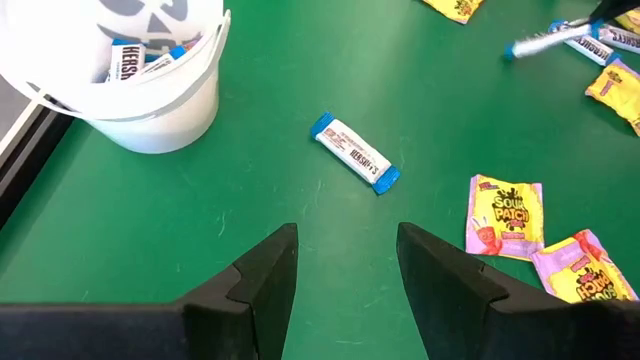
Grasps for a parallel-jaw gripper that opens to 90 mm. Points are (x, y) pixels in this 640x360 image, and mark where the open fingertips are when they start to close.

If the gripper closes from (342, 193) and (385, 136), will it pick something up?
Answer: Yes

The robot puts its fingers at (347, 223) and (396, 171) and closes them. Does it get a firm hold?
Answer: No

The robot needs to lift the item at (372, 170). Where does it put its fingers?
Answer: [[330, 168], [367, 135]]

